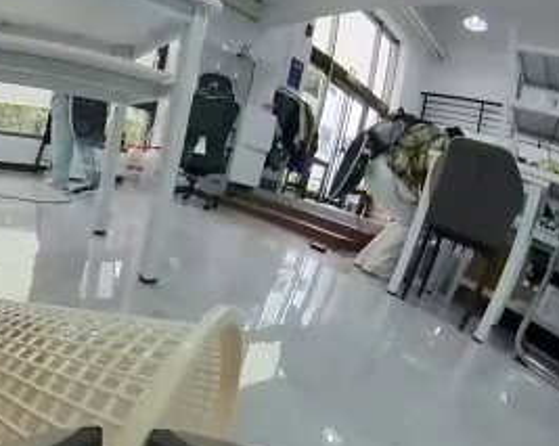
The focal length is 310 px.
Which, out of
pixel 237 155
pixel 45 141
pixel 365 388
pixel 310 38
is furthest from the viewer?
pixel 310 38

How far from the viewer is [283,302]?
1.087 metres

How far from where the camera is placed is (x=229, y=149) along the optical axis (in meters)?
3.300

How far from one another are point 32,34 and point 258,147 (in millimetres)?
3674

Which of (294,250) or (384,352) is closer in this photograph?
(384,352)

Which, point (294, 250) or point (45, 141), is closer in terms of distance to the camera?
point (294, 250)

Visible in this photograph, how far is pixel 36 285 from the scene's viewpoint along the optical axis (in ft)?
1.887

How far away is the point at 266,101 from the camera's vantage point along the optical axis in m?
4.825

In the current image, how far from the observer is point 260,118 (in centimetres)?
433.7

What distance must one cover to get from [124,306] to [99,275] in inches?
7.41

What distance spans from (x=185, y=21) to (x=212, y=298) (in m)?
0.762

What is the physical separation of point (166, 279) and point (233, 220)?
188.5 centimetres

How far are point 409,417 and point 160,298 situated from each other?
0.653m

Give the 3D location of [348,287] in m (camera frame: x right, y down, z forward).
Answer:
(0.346, 0.306, 1.635)

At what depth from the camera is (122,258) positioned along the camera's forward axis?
3.185 ft

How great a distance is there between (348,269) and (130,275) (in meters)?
1.583

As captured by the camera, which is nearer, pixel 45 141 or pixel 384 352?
pixel 384 352

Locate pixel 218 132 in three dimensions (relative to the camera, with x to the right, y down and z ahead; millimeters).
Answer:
(-511, -831, 2913)

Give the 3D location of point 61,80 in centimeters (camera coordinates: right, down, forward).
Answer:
(-61.0, -47.7, 78.9)

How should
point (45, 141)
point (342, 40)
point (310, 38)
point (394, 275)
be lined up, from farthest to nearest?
point (342, 40), point (310, 38), point (45, 141), point (394, 275)

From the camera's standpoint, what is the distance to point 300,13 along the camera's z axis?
4.222 meters

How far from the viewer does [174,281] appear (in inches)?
36.26

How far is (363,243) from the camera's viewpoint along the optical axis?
128.88 inches
